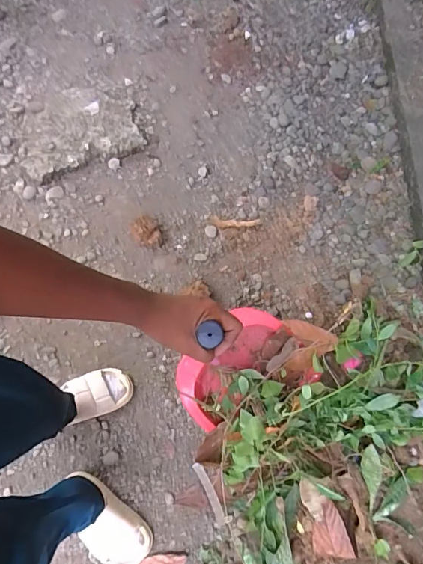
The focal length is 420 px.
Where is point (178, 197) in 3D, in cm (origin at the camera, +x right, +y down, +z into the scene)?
(-8.9, -24.3, 127.2)

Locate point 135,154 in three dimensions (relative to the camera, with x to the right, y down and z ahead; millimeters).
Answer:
(-216, -377, 1316)

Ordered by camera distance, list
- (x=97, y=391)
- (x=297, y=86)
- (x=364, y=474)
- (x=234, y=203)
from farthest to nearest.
(x=297, y=86), (x=234, y=203), (x=97, y=391), (x=364, y=474)

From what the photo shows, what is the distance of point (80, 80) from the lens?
1476 mm

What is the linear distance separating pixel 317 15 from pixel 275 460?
145.6 cm

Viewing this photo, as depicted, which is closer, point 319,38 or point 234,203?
point 234,203

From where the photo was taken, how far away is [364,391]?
0.903 metres

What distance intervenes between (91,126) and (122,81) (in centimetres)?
23.6

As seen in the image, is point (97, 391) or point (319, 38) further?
point (319, 38)

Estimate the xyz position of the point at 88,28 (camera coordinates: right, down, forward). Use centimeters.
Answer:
(-40.4, -85.8, 153.8)

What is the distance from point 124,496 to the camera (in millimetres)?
956

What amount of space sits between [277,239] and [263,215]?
0.277ft

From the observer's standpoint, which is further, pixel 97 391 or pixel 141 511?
pixel 97 391

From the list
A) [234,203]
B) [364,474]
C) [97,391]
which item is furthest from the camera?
[234,203]

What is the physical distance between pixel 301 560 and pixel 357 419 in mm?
321

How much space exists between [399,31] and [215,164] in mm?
764

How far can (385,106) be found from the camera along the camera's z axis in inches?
51.35

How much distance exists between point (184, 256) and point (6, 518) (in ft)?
2.428

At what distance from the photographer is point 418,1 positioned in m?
1.364

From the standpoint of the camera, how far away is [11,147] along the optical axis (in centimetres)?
134.8

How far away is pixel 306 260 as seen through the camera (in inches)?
45.24

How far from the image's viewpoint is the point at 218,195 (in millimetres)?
1251

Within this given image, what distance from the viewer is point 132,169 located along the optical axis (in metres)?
1.306
